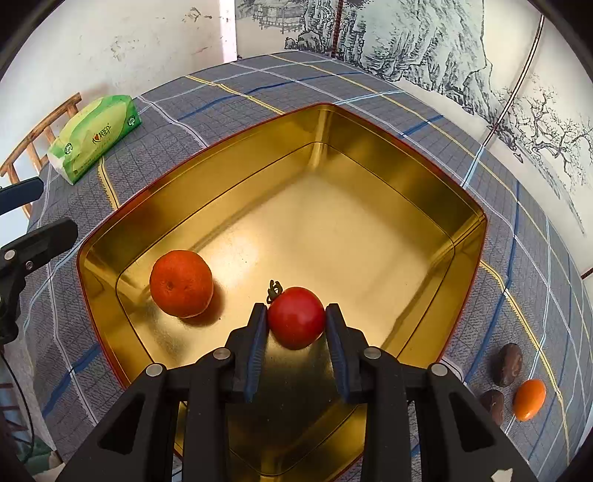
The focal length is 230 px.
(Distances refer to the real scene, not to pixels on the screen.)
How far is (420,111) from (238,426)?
0.494 meters

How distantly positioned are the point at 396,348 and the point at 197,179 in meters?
0.176

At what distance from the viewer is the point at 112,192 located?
17.2 centimetres

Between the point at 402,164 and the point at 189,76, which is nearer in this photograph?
the point at 402,164

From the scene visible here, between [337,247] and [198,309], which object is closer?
[198,309]

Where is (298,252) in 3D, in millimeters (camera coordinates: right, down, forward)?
(2, 0, 157)

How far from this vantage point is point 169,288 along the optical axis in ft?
0.351

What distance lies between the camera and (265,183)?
0.605ft

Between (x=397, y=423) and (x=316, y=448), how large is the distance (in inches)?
3.52

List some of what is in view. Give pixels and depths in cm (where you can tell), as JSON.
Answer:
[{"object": "green tissue pack", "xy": [95, 136]}, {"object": "gold tin", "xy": [371, 156], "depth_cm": 18.7}, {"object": "tomato", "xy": [297, 317], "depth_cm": 10.3}, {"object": "small orange fruit", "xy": [530, 399]}]

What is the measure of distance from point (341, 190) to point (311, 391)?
0.156 metres

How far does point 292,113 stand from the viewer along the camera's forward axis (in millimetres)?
160

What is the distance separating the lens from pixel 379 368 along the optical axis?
0.218 ft

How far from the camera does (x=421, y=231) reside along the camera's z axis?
0.571 ft

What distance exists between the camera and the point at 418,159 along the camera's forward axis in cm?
15.4

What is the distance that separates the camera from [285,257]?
15.5 cm

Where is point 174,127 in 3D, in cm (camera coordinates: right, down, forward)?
(-14.6, -15.1, 21.7)

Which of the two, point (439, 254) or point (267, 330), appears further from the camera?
point (439, 254)
